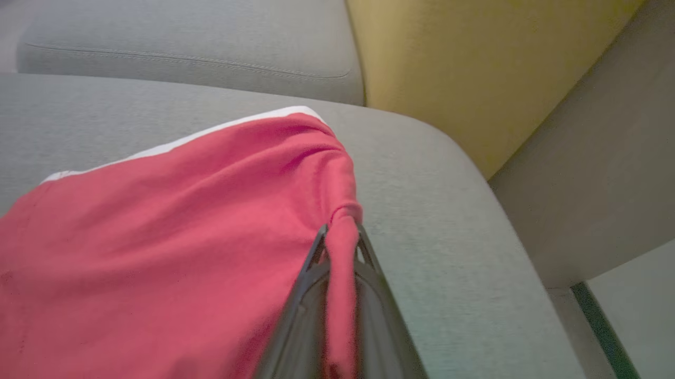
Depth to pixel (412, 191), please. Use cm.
24.2 centimetres
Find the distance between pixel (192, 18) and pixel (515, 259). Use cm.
58.3 centimetres
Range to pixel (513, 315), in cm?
18.4 centimetres
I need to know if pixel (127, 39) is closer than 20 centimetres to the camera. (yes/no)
no
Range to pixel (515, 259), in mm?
224 millimetres
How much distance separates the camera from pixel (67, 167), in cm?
17.7 centimetres
